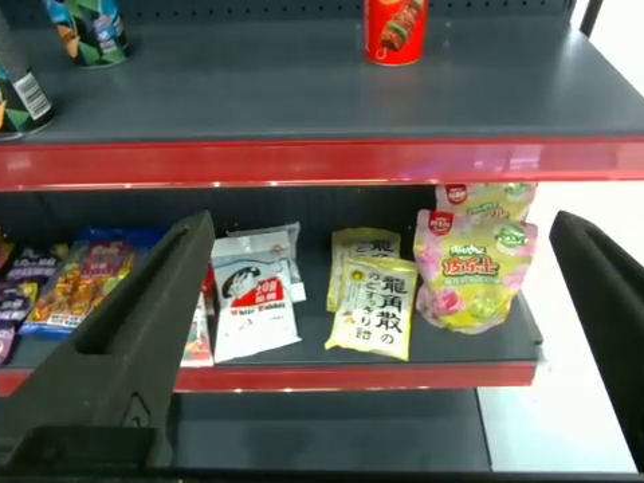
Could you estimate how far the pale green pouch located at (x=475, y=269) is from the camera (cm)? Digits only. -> 65.4
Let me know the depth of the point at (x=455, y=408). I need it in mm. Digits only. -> 1029
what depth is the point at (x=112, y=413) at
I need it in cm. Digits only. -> 7.3
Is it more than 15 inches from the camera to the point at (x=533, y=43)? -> Yes.
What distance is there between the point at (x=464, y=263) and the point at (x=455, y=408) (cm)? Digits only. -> 53.2
